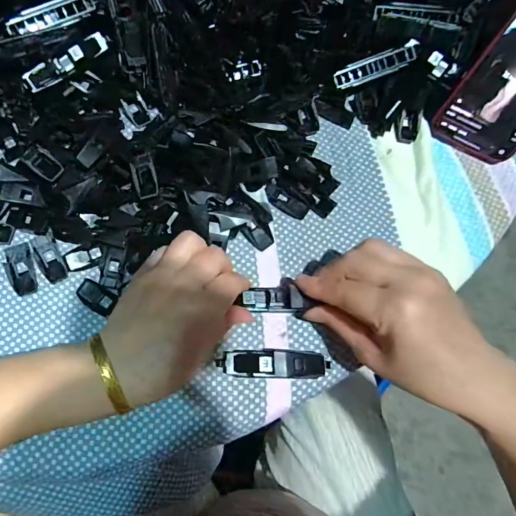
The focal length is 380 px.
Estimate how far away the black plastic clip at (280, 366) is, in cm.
27.5
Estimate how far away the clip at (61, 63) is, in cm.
32.2
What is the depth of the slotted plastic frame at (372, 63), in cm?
34.2
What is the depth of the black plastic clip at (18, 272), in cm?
29.7
